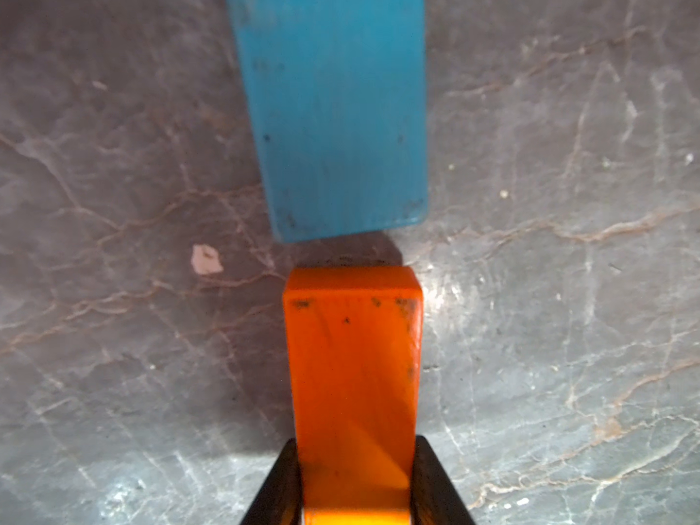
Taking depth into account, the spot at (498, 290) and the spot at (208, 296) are 2.9 inches apart.
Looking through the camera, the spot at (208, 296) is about 3.1 inches away.
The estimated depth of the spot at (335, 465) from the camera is 3.1 inches.
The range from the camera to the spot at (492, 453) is 4.3 inches.
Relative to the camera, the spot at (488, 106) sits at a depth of 2.8 inches.
